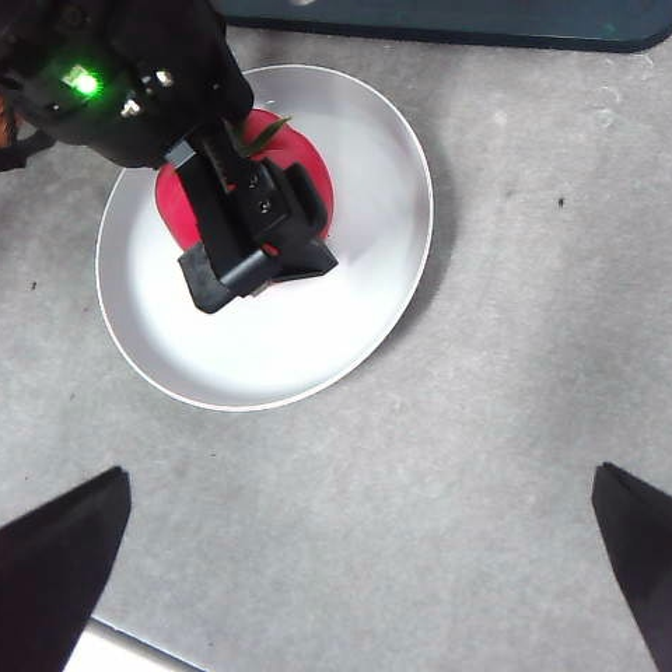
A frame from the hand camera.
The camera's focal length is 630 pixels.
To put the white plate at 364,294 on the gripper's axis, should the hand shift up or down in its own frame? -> Go down.
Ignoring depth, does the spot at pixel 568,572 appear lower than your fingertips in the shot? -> Yes.
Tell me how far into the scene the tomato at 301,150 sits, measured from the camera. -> About 26.7 centimeters from the camera.
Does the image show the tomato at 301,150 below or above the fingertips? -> The tomato at 301,150 appears above the fingertips in the image.
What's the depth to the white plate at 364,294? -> Approximately 31.1 centimeters.
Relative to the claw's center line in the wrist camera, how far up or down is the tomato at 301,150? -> Around 4.8 centimeters up, I think.
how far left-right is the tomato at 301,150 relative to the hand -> Something like 2.6 centimeters left.
